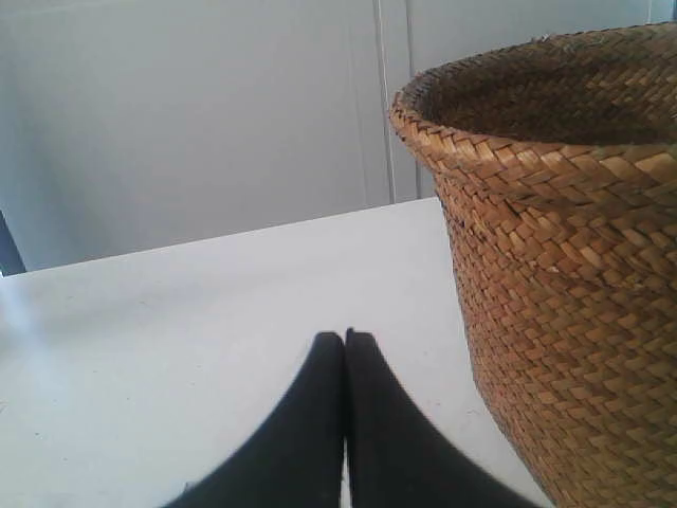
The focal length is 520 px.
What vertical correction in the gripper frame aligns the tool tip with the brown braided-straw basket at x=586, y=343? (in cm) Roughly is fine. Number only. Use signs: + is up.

-4

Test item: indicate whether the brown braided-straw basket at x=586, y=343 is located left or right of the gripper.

right

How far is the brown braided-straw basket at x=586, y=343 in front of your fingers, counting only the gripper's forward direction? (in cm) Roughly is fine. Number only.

8

